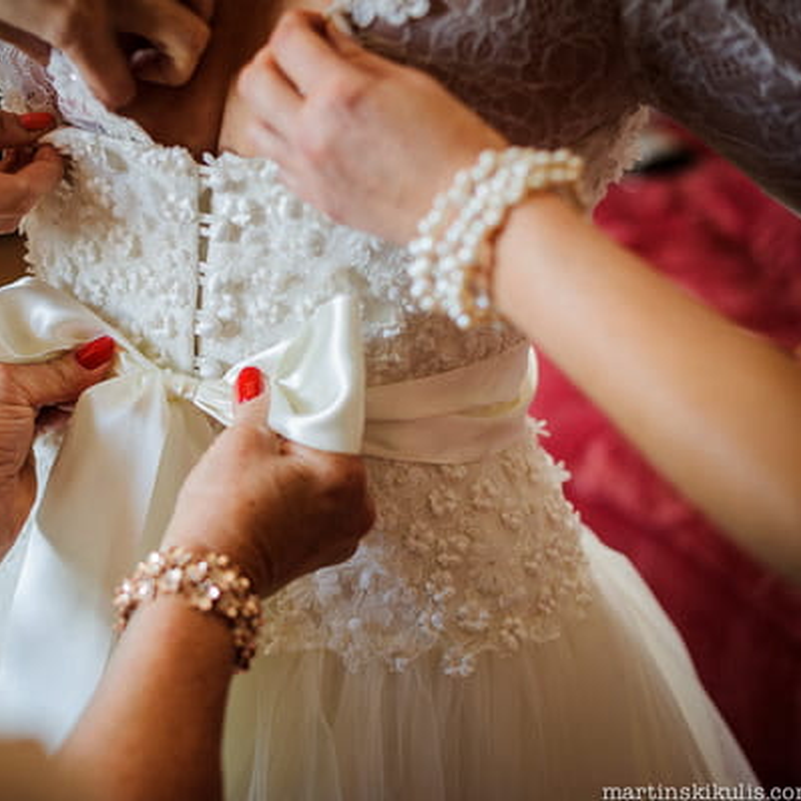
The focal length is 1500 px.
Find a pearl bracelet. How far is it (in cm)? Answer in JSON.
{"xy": [476, 225], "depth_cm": 68.7}
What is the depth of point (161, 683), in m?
0.691
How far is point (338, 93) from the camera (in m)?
0.700
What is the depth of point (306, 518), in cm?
76.3
